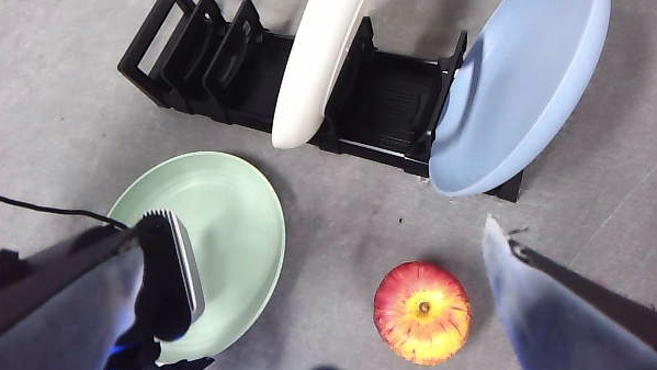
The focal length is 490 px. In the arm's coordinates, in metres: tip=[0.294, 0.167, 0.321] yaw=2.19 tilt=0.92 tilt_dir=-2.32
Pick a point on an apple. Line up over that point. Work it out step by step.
Apple: at (422, 311)
Going straight down, the gripper lands at: (404, 358)
Offset right in the image ≈ 0.017 m
Offset up in the image ≈ 0.029 m
Image right, in the arm's axes = (cos(yaw), sin(yaw)) = (cos(2.19), sin(2.19)) = (-0.580, 0.814)
Image up, in the arm's axes = (-sin(yaw), cos(yaw)) = (-0.814, -0.580)
Move = offset right × image right + offset up × image up = 0.017 × (-0.580, 0.814) + 0.029 × (-0.814, -0.580) = (-0.033, -0.003) m
New position = tip + move = (0.294, 0.167) + (-0.033, -0.003) = (0.261, 0.164) m
Distance to move = √((-0.033)² + (-0.003)²) = 0.033 m
Lined up to begin with (within 0.02 m)? 0.033 ≥ 0.02, so no
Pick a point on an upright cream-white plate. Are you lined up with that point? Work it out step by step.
Upright cream-white plate: at (325, 26)
Going straight down, the gripper lands at: (404, 358)
Offset right in the image ≈ -0.022 m
Offset up in the image ≈ 0.183 m
Image right, in the arm's axes = (cos(yaw), sin(yaw)) = (cos(2.19), sin(2.19)) = (-0.580, 0.814)
Image up, in the arm's axes = (-sin(yaw), cos(yaw)) = (-0.814, -0.580)
Move = offset right × image right + offset up × image up = -0.022 × (-0.580, 0.814) + 0.183 × (-0.814, -0.580) = (-0.136, -0.124) m
New position = tip + move = (0.294, 0.167) + (-0.136, -0.124) = (0.158, 0.043) m
Distance to move = √((-0.136)² + (-0.124)²) = 0.184 m
Lined up (within 0.02 m)? 0.184 ≥ 0.02, so no
